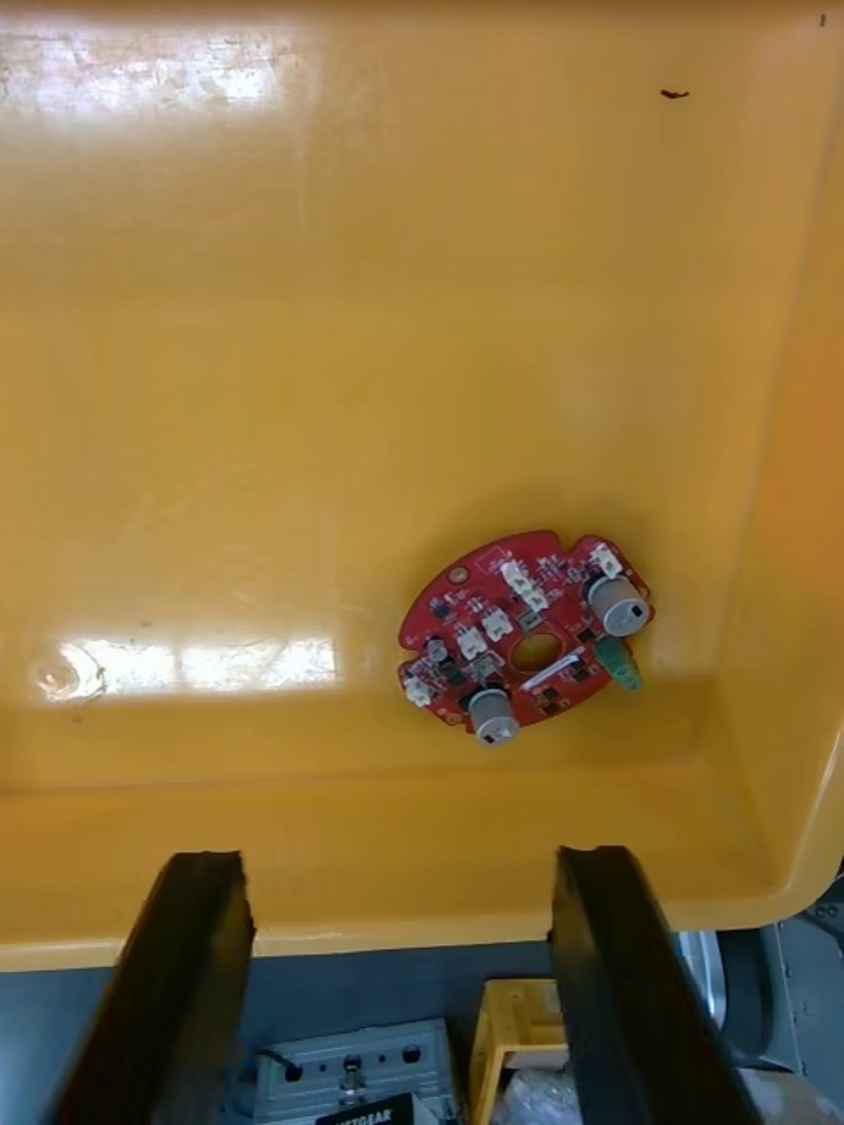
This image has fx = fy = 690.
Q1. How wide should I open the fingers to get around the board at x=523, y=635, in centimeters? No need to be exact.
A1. approximately 9 centimeters

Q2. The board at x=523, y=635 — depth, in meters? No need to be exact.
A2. approximately 0.25 meters

